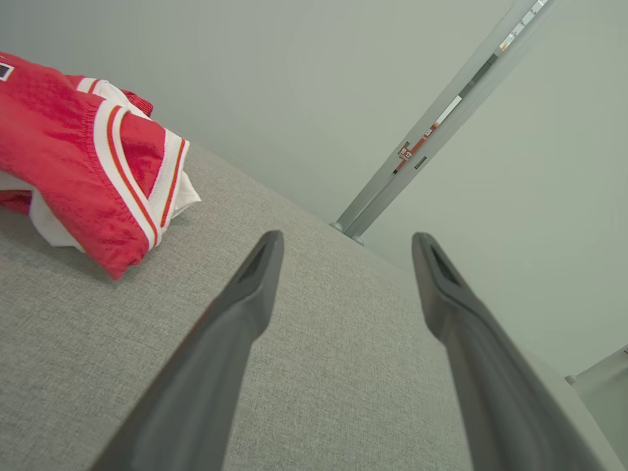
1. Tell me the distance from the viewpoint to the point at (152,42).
0.634 metres from the camera.
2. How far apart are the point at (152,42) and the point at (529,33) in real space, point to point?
Best guess: 0.741 metres.
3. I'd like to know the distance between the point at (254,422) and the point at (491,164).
Best guess: 0.710 metres.
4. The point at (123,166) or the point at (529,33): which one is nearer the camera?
the point at (123,166)
